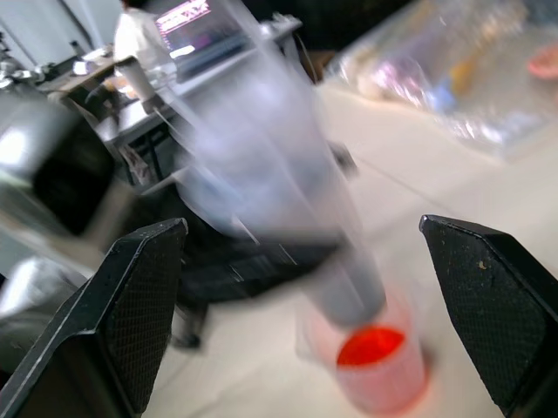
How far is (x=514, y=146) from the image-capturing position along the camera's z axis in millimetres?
378

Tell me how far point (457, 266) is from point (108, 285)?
0.078 m

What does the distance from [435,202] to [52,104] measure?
354 mm

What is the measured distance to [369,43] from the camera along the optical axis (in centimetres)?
61.0

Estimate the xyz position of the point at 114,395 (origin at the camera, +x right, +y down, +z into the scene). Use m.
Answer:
(-0.029, 0.033, 0.061)

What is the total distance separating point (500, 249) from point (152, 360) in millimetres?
76

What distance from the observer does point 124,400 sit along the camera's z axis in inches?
2.44

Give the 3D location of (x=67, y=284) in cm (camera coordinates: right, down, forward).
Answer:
(-12.7, 4.6, 20.9)

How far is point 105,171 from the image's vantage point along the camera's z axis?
0.132 metres

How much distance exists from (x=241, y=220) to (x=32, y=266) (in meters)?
0.190

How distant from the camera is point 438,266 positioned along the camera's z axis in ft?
0.304

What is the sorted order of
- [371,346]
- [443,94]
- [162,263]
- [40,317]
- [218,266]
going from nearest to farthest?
[162,263]
[218,266]
[40,317]
[371,346]
[443,94]

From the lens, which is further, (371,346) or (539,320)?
(371,346)

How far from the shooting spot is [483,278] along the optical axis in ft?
0.239

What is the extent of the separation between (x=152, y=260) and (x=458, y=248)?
7.1cm

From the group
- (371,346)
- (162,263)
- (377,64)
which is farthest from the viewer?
(377,64)

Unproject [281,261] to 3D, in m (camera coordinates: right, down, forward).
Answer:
(0.002, 0.016, 0.106)

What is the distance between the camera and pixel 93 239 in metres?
0.133

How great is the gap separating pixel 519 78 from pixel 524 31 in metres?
0.093

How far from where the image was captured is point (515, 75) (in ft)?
1.452

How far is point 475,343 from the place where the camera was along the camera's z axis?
0.253 feet

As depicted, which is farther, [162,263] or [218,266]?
[218,266]

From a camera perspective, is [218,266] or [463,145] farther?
[463,145]
